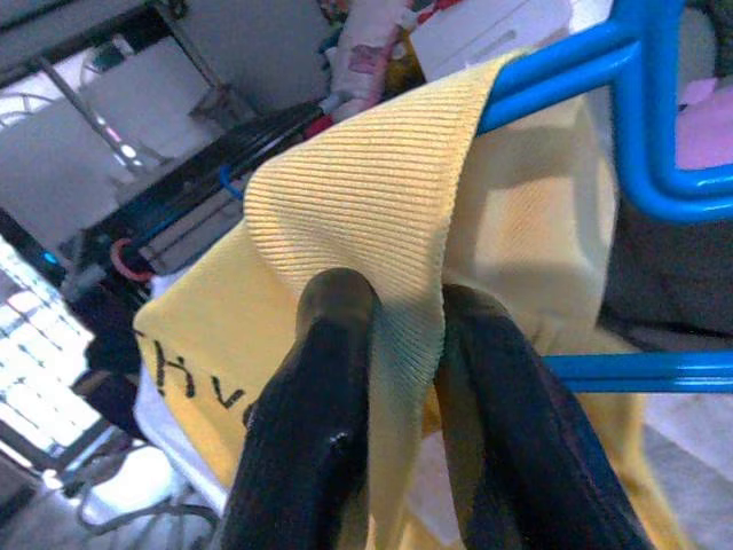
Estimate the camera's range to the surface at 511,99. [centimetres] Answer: 7.3 cm
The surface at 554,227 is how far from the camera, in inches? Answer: 4.4 in
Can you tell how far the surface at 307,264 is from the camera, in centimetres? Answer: 10.3 cm
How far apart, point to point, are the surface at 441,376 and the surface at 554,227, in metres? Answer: 0.053 m
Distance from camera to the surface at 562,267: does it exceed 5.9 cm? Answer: yes
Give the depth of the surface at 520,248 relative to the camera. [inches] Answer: 4.4 in
